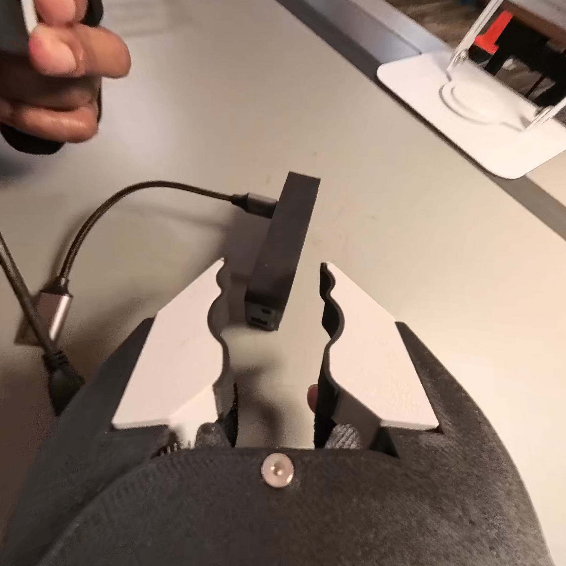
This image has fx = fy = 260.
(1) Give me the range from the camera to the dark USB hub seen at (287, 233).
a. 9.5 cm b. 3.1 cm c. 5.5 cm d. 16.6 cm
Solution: d. 16.6 cm
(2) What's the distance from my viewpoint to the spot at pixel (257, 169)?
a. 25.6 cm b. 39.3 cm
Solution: a. 25.6 cm
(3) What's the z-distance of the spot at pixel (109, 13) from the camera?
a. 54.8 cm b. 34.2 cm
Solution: b. 34.2 cm
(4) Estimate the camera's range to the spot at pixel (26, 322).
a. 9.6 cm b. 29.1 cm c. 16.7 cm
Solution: c. 16.7 cm
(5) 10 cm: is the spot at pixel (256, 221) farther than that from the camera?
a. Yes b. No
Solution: a. Yes
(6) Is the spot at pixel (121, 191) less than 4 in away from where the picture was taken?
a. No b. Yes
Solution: a. No
